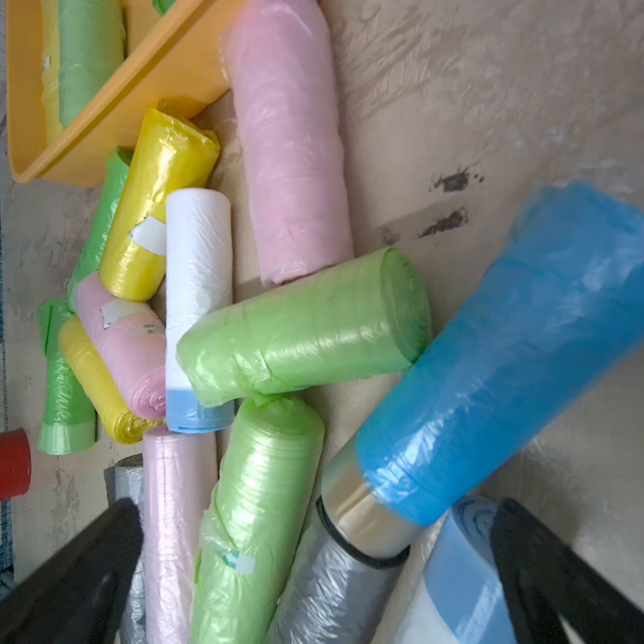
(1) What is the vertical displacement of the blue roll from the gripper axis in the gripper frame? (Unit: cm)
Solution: Up by 2.6 cm
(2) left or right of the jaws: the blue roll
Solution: Right
